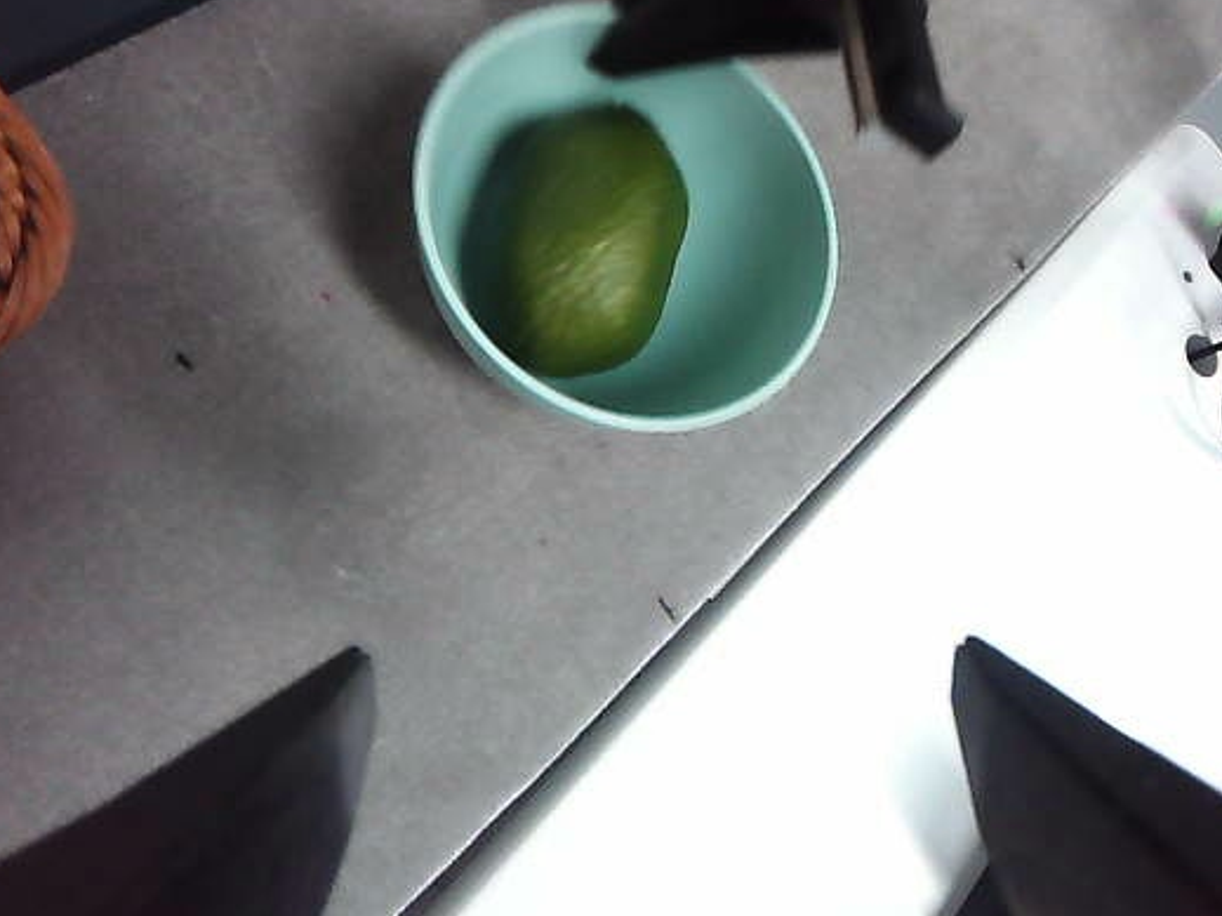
<question>width of the avocado (mm)? Format: JSON</question>
<answer>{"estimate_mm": 54}</answer>
<question>Tell me the actual length of the avocado. (Unit: mm) Format: JSON</question>
<answer>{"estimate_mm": 79}</answer>
<question>How far is it from the avocado at (582, 239) over to the teal bowl at (780, 321) (mm)? Format: JSON</question>
<answer>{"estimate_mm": 67}</answer>
